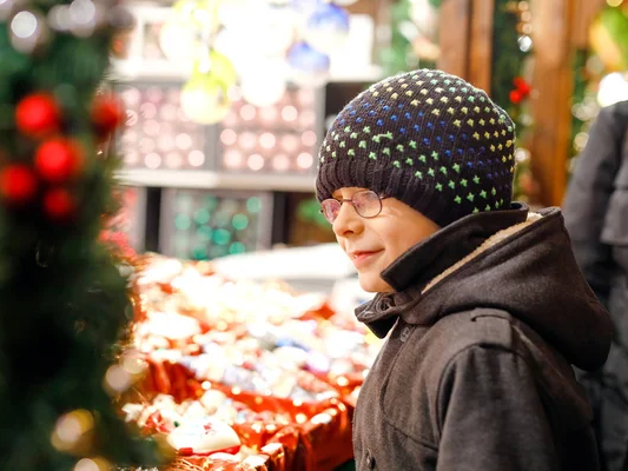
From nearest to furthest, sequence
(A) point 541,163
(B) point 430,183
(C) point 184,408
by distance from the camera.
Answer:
(B) point 430,183, (C) point 184,408, (A) point 541,163

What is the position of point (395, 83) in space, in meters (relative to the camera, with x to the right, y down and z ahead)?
(0.12, -0.22, 1.08)

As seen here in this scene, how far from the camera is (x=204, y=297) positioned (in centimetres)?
285

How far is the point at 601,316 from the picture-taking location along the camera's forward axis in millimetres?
1038

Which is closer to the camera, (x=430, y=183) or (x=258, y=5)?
(x=430, y=183)

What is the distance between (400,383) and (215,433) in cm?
59

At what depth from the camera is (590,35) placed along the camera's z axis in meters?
4.52

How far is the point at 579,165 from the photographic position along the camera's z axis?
228cm

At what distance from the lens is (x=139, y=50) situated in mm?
5540

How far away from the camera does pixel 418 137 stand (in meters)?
1.02

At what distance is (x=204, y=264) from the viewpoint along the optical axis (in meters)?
3.45

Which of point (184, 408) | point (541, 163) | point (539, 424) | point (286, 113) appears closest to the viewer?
point (539, 424)

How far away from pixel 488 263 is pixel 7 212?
1.97ft

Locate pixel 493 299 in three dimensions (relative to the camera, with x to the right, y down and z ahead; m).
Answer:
(0.22, 0.08, 0.94)

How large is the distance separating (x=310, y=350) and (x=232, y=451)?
76 cm

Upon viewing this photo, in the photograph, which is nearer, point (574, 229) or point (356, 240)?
point (356, 240)

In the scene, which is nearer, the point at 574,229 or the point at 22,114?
the point at 22,114

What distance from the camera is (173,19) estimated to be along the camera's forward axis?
99.5 inches

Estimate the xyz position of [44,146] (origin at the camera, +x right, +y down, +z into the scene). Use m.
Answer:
(-0.22, -0.07, 0.61)

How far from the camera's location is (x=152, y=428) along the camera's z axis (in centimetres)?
84

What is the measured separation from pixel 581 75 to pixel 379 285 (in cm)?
435

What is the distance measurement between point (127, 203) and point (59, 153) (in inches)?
4.3

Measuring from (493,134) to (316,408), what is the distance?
0.89m
